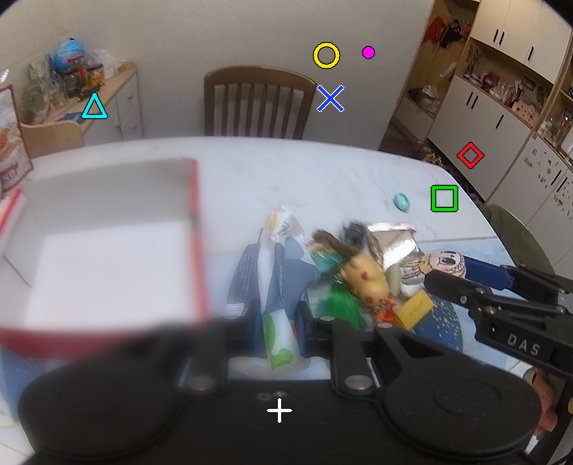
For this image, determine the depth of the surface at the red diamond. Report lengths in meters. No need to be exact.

Its depth is about 1.84 m.

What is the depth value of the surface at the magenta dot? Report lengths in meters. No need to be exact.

Somewhere near 0.95 m.

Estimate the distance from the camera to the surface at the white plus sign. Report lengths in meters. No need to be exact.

Roughly 0.05 m.

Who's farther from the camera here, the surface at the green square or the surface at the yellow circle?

The surface at the yellow circle is the more distant one.

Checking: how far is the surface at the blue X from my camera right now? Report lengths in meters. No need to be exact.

Roughly 1.14 m from the viewpoint.

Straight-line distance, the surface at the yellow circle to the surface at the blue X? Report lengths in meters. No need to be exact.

Close to 0.23 m.

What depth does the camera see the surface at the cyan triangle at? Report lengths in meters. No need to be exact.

Estimated at 0.55 m.

